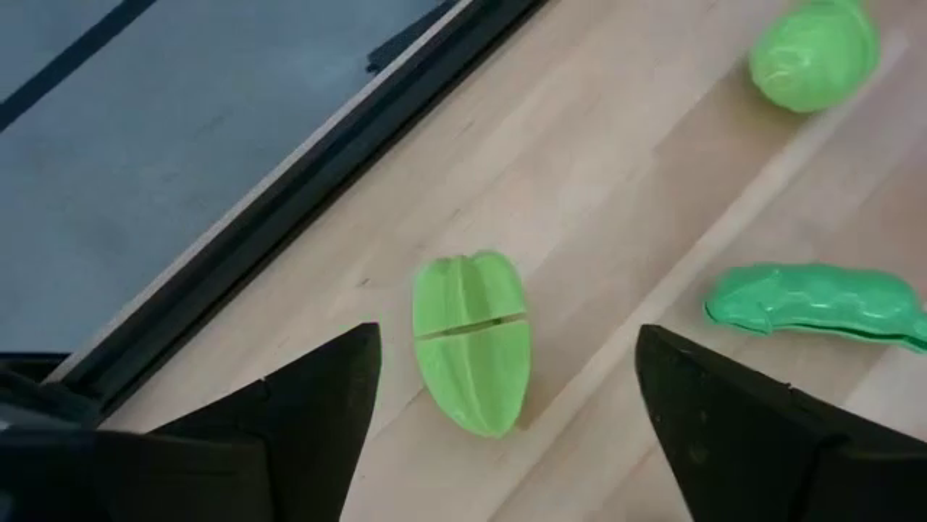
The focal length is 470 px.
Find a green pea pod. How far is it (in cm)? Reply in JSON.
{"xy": [813, 297], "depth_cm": 19.3}
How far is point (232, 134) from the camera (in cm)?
107.3
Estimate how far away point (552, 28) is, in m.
0.258
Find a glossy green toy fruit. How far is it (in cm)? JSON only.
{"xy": [468, 302], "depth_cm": 18.6}
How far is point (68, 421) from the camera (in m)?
0.202
